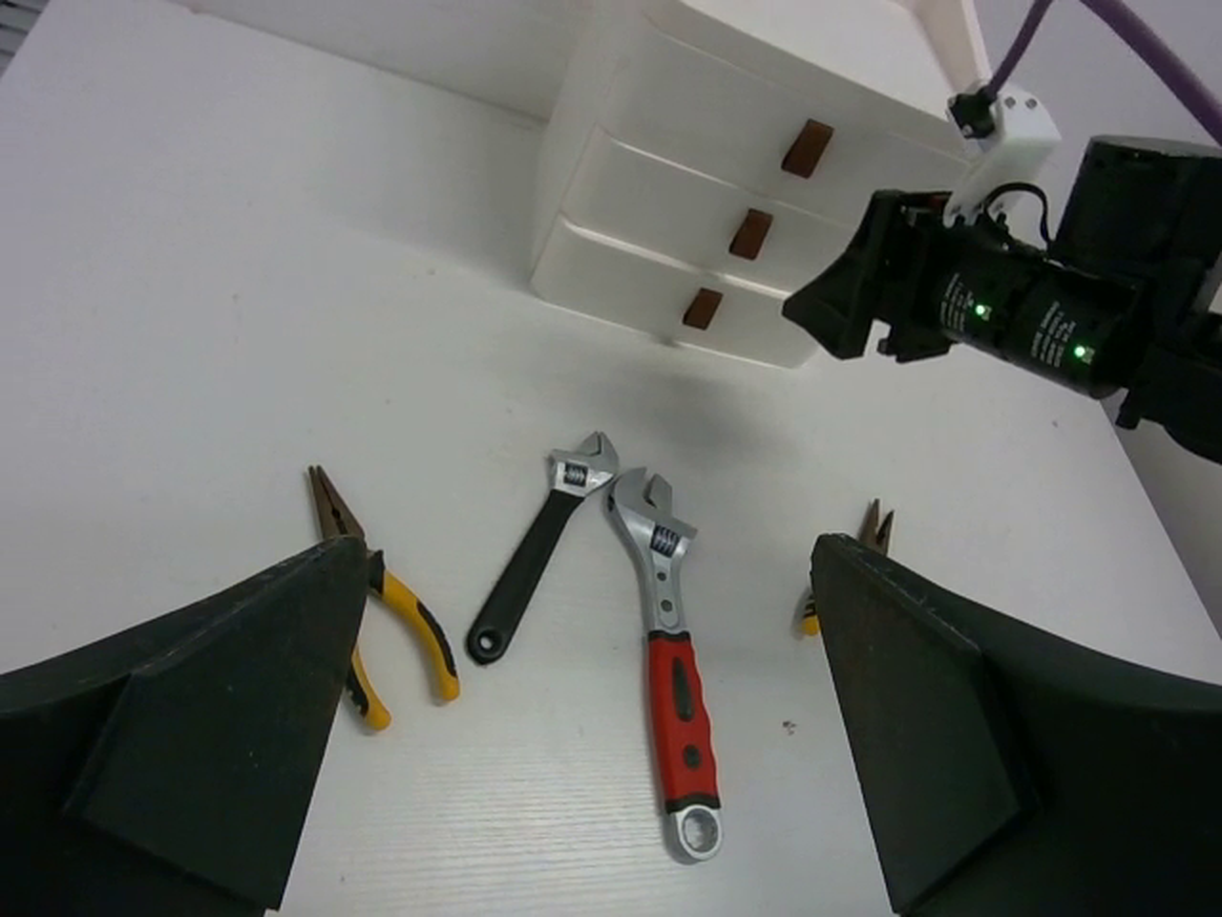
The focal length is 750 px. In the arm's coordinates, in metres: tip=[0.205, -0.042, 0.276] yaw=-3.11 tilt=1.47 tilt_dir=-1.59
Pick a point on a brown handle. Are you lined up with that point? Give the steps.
Brown handle: pixel (812, 142)
Where the gripper would land if lowered straight down: (394, 790)
Gap right in the image ≈ 0.187 m
Gap up in the image ≈ 0.378 m
Image right, in the arm's axes = (cos(yaw), sin(yaw)) = (cos(-3.11), sin(-3.11)) = (-1.000, -0.032)
Image up, in the arm's axes = (-sin(yaw), cos(yaw)) = (0.032, -1.000)
Move = gap right × image right + gap up × image up = 0.187 × (-1.000, -0.032) + 0.378 × (0.032, -1.000) = (-0.175, -0.384) m
Goal = tip + move = (0.205, -0.042) + (-0.175, -0.384) = (0.030, -0.426) m
Length of the move = √((-0.175)² + (-0.384)²) = 0.422 m
Lined up (within 0.02 m)? 0.422 ≥ 0.02, so no
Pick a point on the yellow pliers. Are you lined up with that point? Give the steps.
Yellow pliers: pixel (337, 520)
Where the gripper would land if lowered straight down: (394, 790)
Gap right in the image ≈ -0.055 m
Gap up in the image ≈ 0.141 m
Image right, in the arm's axes = (cos(yaw), sin(yaw)) = (cos(-3.11), sin(-3.11)) = (-1.000, -0.032)
Image up, in the arm's axes = (-sin(yaw), cos(yaw)) = (0.032, -1.000)
Move = gap right × image right + gap up × image up = -0.055 × (-1.000, -0.032) + 0.141 × (0.032, -1.000) = (0.060, -0.139) m
Goal = tip + move = (0.205, -0.042) + (0.060, -0.139) = (0.265, -0.181) m
Length of the move = √(0.060² + (-0.139)²) = 0.151 m
Lined up (within 0.02 m)? 0.151 ≥ 0.02, so no
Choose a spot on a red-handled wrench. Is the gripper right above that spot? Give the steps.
Red-handled wrench: pixel (638, 501)
Where the gripper would land if lowered straight down: (394, 790)
Gap right in the image ≈ 0.135 m
Gap up in the image ≈ 0.192 m
Image right, in the arm's axes = (cos(yaw), sin(yaw)) = (cos(-3.11), sin(-3.11)) = (-1.000, -0.032)
Image up, in the arm's axes = (-sin(yaw), cos(yaw)) = (0.032, -1.000)
Move = gap right × image right + gap up × image up = 0.135 × (-1.000, -0.032) + 0.192 × (0.032, -1.000) = (-0.129, -0.196) m
Goal = tip + move = (0.205, -0.042) + (-0.129, -0.196) = (0.076, -0.238) m
Length of the move = √((-0.129)² + (-0.196)²) = 0.235 m
Lined up (within 0.02 m)? 0.235 ≥ 0.02, so no
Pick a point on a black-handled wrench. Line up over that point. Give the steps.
Black-handled wrench: pixel (583, 469)
Where the gripper would land if lowered straight down: (394, 790)
Gap right in the image ≈ 0.095 m
Gap up in the image ≈ 0.210 m
Image right, in the arm's axes = (cos(yaw), sin(yaw)) = (cos(-3.11), sin(-3.11)) = (-1.000, -0.032)
Image up, in the arm's axes = (-sin(yaw), cos(yaw)) = (0.032, -1.000)
Move = gap right × image right + gap up × image up = 0.095 × (-1.000, -0.032) + 0.210 × (0.032, -1.000) = (-0.088, -0.213) m
Goal = tip + move = (0.205, -0.042) + (-0.088, -0.213) = (0.117, -0.255) m
Length of the move = √((-0.088)² + (-0.213)²) = 0.230 m
Lined up before the move (within 0.02 m)? 0.230 ≥ 0.02, so no
